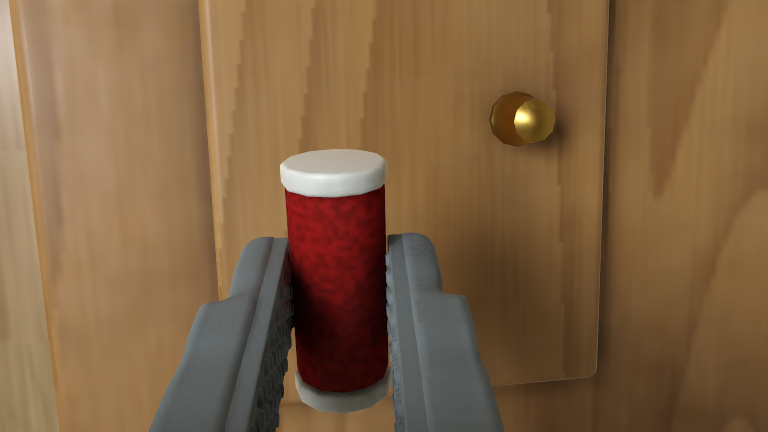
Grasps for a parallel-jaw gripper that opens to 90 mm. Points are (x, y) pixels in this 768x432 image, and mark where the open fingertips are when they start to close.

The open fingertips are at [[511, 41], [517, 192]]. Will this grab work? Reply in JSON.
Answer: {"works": true}

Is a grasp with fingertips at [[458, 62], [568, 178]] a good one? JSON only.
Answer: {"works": true}

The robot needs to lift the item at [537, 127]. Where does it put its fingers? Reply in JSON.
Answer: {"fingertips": [[509, 173], [524, 63]]}

